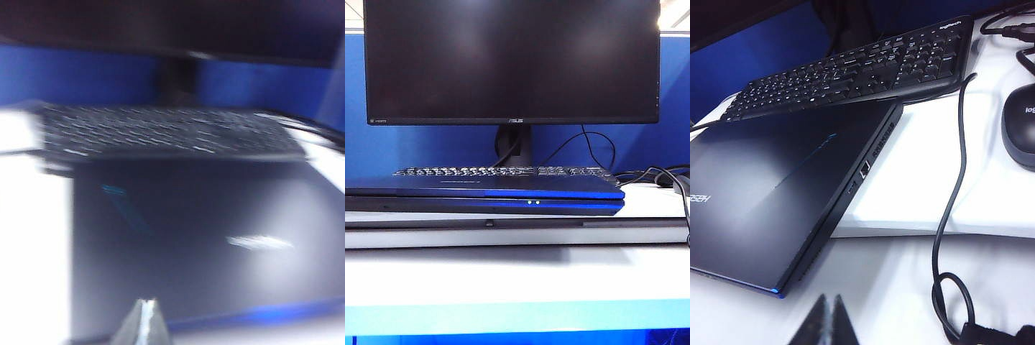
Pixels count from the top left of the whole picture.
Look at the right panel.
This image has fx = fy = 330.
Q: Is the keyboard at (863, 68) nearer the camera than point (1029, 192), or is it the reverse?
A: Closer: point (1029, 192)
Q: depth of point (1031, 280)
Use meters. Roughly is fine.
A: The depth is 0.23 m.
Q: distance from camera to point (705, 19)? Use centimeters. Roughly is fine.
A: That's 55 cm.
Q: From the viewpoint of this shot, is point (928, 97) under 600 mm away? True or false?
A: True
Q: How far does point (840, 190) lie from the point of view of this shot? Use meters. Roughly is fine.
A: Around 0.27 m.
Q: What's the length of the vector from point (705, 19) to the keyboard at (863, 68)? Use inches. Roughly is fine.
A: About 12 in.
